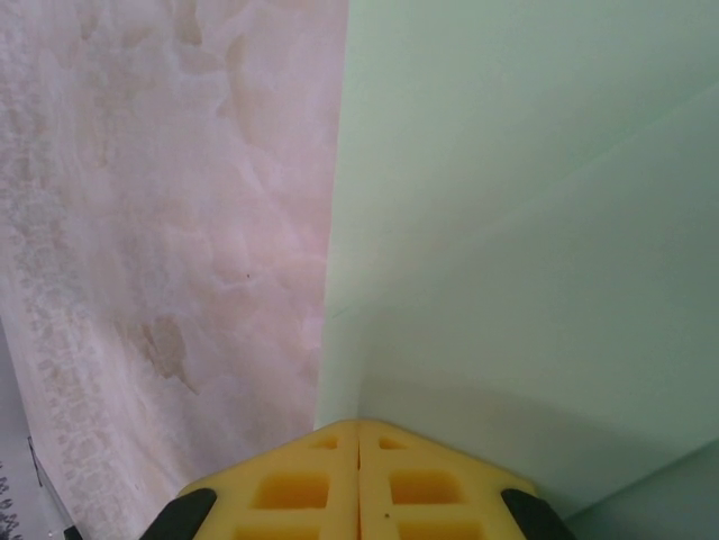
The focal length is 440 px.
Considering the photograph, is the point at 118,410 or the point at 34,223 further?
the point at 34,223

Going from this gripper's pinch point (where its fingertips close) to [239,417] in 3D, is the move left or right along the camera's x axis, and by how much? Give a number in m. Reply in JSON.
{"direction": "left", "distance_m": 0.036}

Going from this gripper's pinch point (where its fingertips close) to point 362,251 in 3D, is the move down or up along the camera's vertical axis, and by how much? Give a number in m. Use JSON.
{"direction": "up", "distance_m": 0.040}

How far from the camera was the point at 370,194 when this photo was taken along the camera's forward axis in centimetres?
7.7

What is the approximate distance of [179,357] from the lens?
0.507ft

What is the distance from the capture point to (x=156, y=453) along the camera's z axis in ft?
0.647

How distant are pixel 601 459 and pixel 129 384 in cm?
20.2

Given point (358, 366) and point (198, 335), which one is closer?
point (358, 366)

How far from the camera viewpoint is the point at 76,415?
31.0cm

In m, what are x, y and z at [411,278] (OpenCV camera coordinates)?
(0.009, 0.001, 0.075)

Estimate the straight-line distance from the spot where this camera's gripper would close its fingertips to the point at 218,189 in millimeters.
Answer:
71

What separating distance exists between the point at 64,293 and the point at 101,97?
15.2cm

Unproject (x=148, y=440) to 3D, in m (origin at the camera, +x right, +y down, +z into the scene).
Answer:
(-0.097, 0.076, 0.201)

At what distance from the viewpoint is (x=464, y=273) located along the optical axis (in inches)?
2.66

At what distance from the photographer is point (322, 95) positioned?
81 mm

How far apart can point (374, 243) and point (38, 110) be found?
0.740 ft

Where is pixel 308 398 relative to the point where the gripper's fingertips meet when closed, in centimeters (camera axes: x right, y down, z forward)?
(-1.3, -0.6, 1.1)

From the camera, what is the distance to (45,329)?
0.328 meters

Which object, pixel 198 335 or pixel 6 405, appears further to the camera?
pixel 6 405

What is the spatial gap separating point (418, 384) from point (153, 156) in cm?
11.0

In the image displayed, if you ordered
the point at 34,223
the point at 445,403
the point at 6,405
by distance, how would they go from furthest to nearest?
the point at 6,405, the point at 34,223, the point at 445,403

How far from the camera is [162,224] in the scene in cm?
14.2

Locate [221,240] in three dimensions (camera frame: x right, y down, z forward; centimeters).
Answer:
(-3.7, -0.9, 11.8)

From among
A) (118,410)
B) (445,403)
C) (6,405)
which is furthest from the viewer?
(6,405)

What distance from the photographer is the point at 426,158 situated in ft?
0.223

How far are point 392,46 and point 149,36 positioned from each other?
8.9cm
